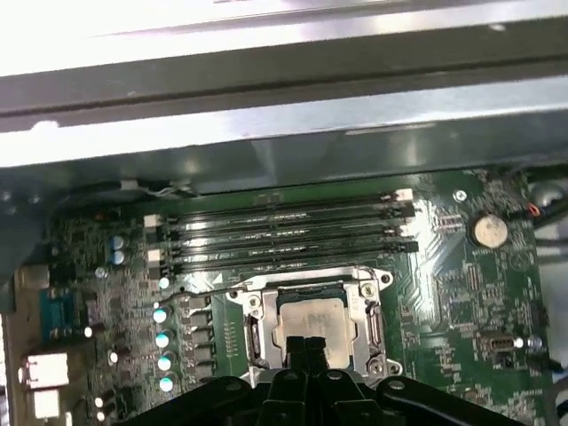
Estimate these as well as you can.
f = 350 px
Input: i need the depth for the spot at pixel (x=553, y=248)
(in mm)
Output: About 232 millimetres.
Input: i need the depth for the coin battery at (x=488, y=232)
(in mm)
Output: About 212 millimetres.
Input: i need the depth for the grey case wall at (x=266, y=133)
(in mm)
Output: About 71 millimetres.
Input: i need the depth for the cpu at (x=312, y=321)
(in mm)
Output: About 209 millimetres.
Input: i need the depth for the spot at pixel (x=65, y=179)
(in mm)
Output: About 151 millimetres.
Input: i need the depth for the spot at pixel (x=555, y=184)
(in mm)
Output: About 233 millimetres.
